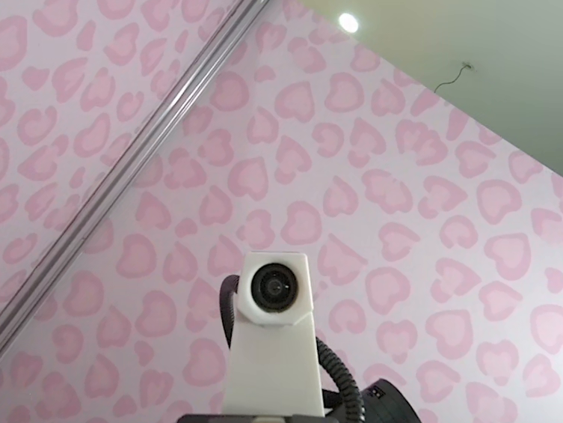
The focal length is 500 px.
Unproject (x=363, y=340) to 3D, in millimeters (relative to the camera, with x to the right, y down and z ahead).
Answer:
(127, 189, 799)

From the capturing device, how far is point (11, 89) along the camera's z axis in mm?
571

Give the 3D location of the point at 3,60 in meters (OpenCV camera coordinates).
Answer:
(-0.309, -0.157, 0.544)

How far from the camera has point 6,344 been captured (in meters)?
0.803

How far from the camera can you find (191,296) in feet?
2.704

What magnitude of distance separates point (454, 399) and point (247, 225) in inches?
16.16

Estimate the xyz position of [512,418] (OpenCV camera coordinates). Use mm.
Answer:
(344, 289, 766)

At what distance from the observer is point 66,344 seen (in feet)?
2.674

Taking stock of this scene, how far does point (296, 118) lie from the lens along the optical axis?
882 millimetres

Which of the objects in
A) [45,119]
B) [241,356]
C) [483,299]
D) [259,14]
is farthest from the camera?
[259,14]

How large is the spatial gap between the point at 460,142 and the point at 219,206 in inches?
16.66

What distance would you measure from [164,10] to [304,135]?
0.975 feet

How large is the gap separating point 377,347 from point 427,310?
0.096m

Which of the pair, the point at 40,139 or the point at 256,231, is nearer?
the point at 40,139

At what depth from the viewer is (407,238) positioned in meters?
0.833

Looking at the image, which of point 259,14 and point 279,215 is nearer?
point 279,215

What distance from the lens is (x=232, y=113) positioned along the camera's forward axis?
0.886 m

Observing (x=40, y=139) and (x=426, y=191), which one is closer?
(x=40, y=139)

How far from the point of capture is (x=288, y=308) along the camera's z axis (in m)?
0.238

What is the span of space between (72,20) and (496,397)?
0.770 meters

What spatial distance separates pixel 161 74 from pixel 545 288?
2.265 feet

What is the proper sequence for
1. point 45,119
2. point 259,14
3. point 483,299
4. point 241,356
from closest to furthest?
point 241,356, point 45,119, point 483,299, point 259,14

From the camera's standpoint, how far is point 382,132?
34.41 inches
